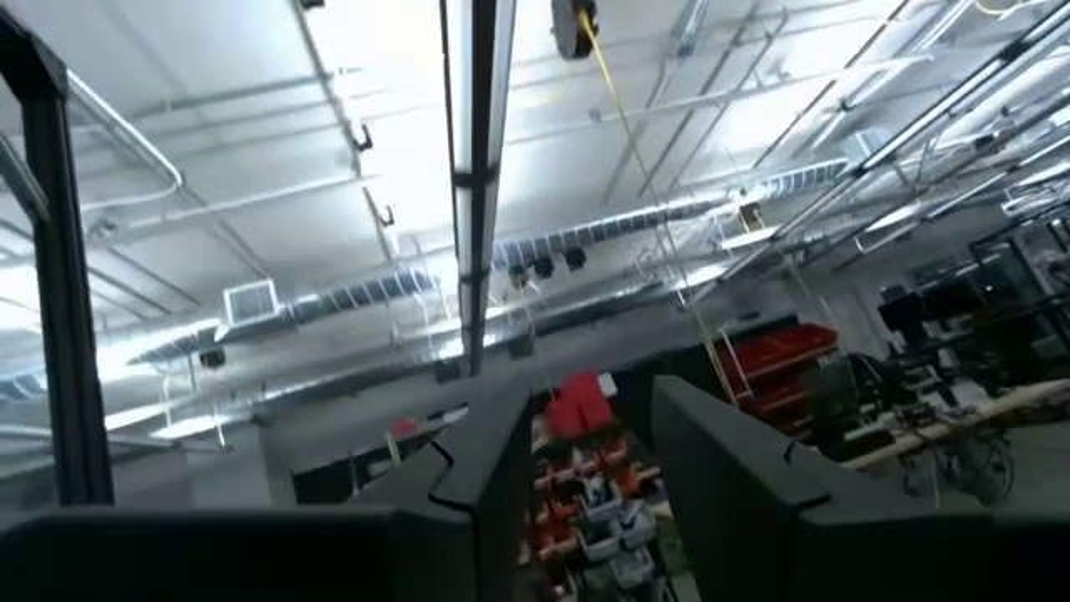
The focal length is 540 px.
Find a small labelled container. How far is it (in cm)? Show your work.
Location: (632, 566)
Edges: (614, 577), (651, 559)
Span in pixels = sqrt((651 - 614)^2 + (577 - 559)^2) = 41 px
Real span ≈ 16.1 cm
Distance from the camera = focal length * real span / span in pixels = 540 * 16.1 / 41 = 212.0 cm
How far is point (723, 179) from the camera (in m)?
4.492
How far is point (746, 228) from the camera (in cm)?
493.3
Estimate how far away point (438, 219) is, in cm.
375.9
